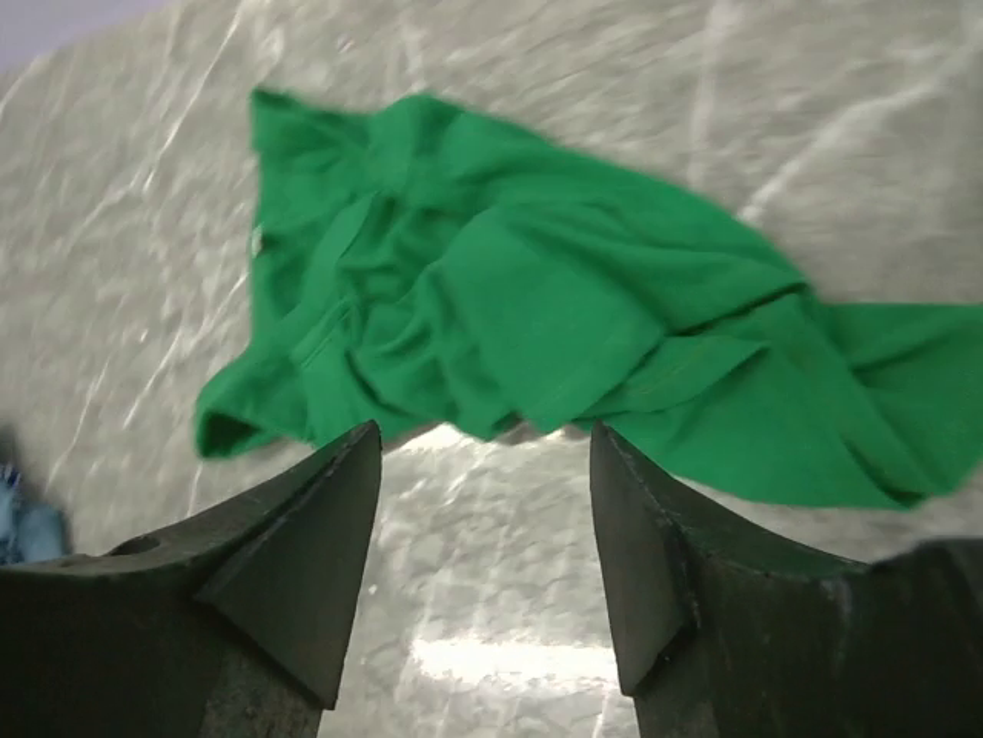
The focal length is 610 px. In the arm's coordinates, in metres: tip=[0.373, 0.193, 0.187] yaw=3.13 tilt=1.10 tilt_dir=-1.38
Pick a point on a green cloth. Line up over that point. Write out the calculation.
Green cloth: pixel (458, 269)
Spot straight below the gripper: (620, 461)
Gap right in the picture ≈ -0.053 m
Gap up in the picture ≈ 0.081 m
Picture right, in the arm's axes = (cos(yaw), sin(yaw)) = (cos(3.13), sin(3.13)) = (-1.000, 0.012)
Picture up, in the arm's axes = (-sin(yaw), cos(yaw)) = (-0.012, -1.000)
Move = gap right × picture right + gap up × picture up = -0.053 × (-1.000, 0.012) + 0.081 × (-0.012, -1.000) = (0.052, -0.082) m
Goal = tip + move = (0.373, 0.193) + (0.052, -0.082) = (0.425, 0.111) m
Distance to move = √(0.052² + (-0.082)²) = 0.097 m
Already lined up (within 0.02 m)? 0.097 ≥ 0.02, so no
